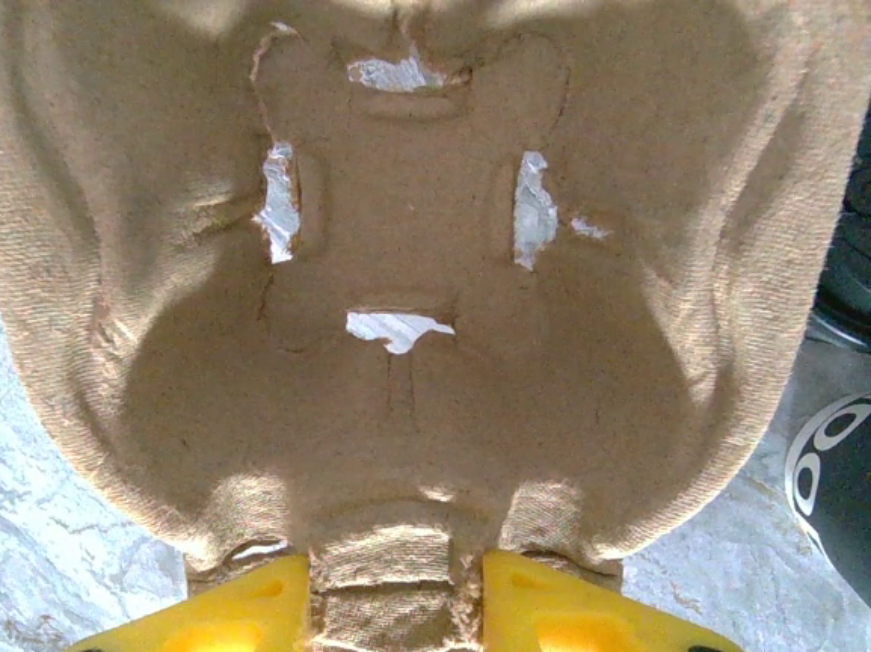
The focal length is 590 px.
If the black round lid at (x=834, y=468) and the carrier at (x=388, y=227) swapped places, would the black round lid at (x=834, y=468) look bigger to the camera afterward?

yes

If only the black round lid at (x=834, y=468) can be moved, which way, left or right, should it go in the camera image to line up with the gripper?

left

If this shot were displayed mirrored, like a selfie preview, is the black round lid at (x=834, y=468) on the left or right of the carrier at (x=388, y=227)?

left

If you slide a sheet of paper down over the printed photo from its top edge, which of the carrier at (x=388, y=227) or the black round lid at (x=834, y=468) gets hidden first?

the carrier

